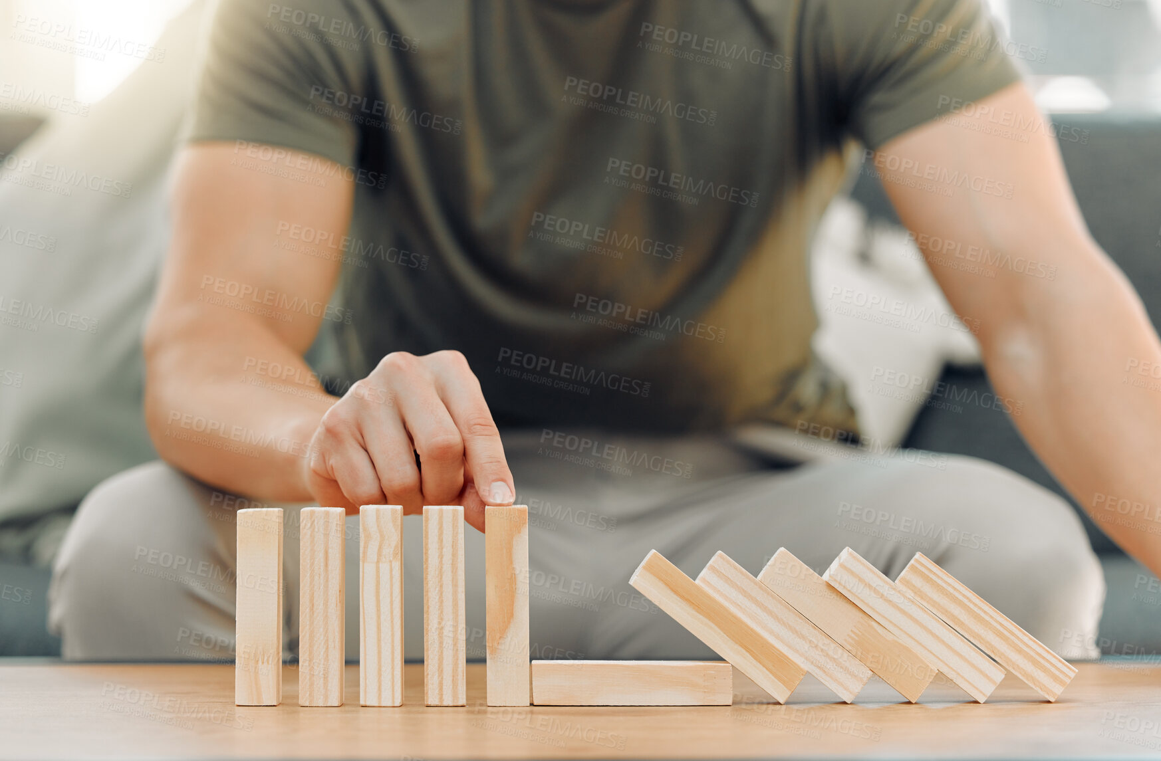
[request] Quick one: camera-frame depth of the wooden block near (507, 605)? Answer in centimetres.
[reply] Around 41.6 centimetres.
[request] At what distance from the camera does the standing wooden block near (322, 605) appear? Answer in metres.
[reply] Around 0.416 metres.
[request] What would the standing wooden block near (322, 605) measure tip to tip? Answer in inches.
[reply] Around 2.8 inches.
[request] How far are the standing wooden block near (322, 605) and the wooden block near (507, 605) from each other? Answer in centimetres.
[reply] Around 6.8 centimetres.
